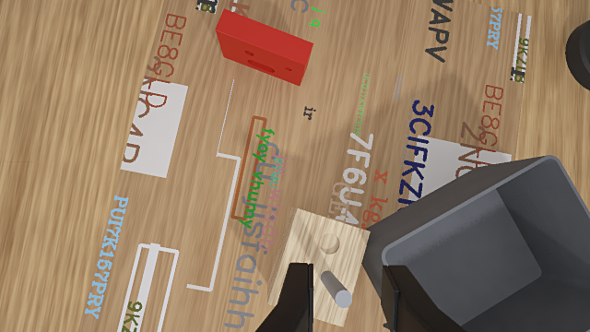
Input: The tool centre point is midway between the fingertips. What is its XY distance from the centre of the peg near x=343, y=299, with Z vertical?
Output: 0.034 m.
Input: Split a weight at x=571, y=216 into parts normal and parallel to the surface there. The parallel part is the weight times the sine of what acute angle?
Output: 90°.
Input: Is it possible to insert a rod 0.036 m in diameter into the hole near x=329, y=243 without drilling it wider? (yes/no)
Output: No.
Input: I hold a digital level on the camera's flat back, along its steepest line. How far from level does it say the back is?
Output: 8°.
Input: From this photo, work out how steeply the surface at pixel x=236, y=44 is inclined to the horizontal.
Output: 90°.
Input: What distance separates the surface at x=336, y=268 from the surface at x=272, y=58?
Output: 0.196 m.
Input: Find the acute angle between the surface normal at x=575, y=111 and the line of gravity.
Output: 0°.
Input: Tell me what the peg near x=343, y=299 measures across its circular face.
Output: 0.011 m.
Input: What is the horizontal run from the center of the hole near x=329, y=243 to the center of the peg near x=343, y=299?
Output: 0.027 m.
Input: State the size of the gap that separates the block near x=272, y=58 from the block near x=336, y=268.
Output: 0.128 m.
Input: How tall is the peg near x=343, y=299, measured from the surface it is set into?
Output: 0.061 m.
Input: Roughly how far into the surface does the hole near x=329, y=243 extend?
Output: 0.004 m.
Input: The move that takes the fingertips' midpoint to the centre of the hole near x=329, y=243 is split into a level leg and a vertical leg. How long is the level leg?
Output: 0.019 m.
